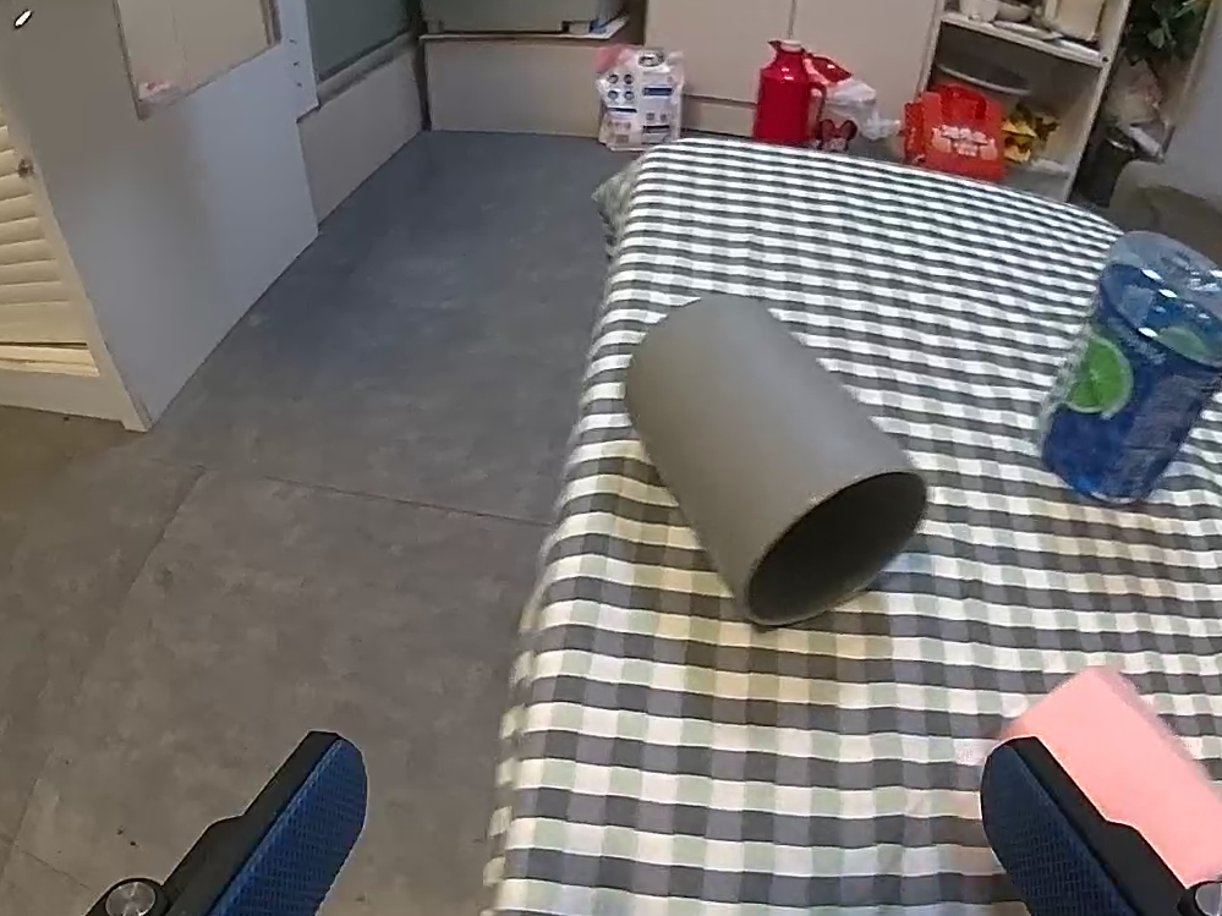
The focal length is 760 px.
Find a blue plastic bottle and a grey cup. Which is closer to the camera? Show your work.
Blue plastic bottle: pixel (1146, 371), depth: about 25.0 cm
Grey cup: pixel (776, 462), depth: about 21.5 cm
Comparison: 21.5 < 25.0
Closer to the camera: grey cup
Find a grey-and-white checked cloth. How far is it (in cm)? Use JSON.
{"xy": [822, 793], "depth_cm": 21.8}
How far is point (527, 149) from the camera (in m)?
1.679
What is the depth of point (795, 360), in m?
0.242
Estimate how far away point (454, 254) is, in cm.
133.3
